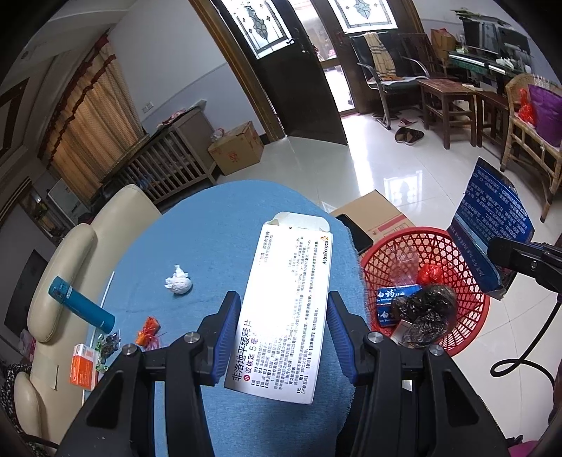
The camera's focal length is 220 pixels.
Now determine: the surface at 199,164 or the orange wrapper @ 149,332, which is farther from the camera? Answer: The surface at 199,164 is farther.
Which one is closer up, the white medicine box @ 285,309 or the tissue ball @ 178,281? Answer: The white medicine box.
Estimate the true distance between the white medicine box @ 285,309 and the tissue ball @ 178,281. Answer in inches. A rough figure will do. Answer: About 14in, straight-line.
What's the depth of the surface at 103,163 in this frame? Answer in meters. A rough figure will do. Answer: Around 2.37m.
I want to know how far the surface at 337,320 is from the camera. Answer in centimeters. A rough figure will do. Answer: Around 9cm.
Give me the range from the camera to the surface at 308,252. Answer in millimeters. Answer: 115mm or so.
